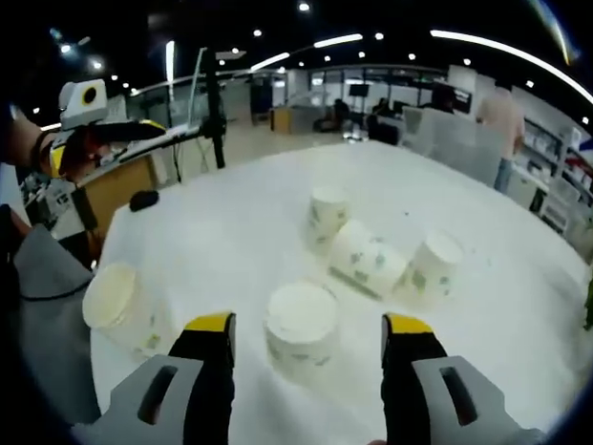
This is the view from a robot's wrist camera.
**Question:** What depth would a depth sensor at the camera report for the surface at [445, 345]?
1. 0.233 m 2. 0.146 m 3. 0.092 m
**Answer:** 2

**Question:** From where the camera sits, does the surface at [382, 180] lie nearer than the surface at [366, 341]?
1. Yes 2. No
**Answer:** 2

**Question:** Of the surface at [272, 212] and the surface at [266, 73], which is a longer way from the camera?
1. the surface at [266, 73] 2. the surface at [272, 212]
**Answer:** 1

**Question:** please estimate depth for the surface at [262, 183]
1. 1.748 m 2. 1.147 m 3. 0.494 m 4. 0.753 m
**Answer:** 3

